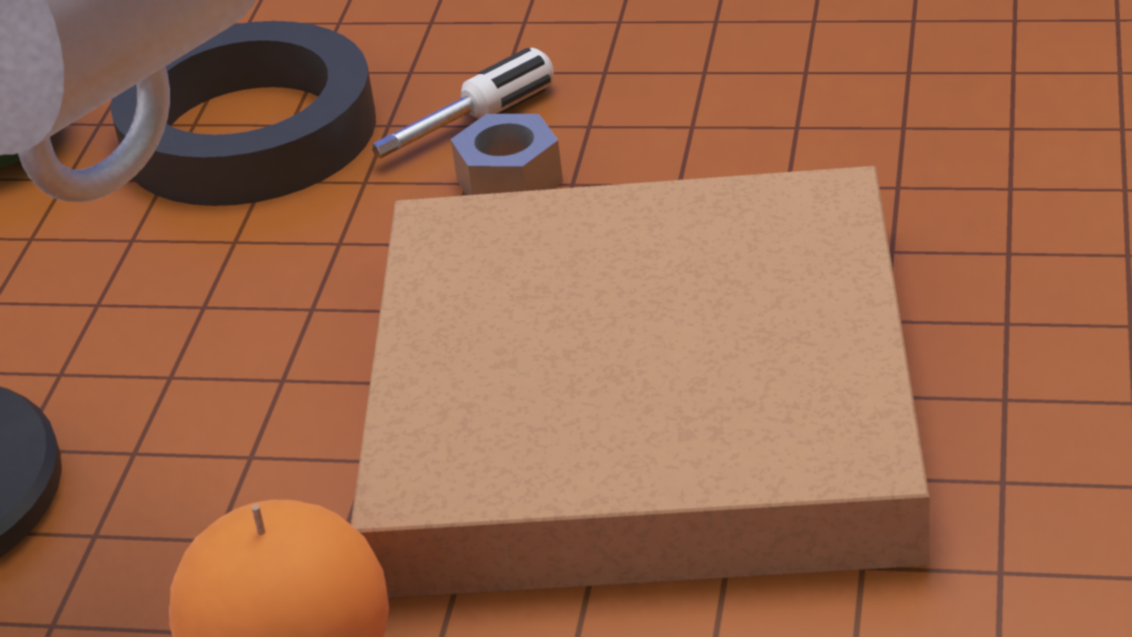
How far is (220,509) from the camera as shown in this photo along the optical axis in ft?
2.63

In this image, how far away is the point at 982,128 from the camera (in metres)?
0.95

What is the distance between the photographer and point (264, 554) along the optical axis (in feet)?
2.26

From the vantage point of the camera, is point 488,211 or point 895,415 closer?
point 895,415

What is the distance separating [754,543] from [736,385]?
63 mm

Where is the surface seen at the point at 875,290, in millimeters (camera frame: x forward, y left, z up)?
(814, -108, 10)

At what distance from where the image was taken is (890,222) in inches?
35.41

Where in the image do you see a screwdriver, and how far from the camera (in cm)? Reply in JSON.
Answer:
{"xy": [481, 96], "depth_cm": 97.7}

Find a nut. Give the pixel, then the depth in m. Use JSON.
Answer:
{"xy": [507, 155], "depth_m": 0.927}

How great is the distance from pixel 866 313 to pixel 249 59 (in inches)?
13.56

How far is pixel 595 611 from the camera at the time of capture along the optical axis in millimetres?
744

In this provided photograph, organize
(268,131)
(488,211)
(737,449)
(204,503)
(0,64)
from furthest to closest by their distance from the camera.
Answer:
(268,131) > (488,211) > (204,503) > (737,449) > (0,64)

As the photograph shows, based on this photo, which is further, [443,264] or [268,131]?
[268,131]

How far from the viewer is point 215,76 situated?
102.2 centimetres

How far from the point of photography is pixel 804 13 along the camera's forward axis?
1035 millimetres

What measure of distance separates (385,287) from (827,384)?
171mm

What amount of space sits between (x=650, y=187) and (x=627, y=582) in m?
0.19

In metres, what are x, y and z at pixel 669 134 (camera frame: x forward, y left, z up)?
(0.966, -0.043, 0.076)

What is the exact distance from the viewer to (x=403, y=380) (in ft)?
2.62
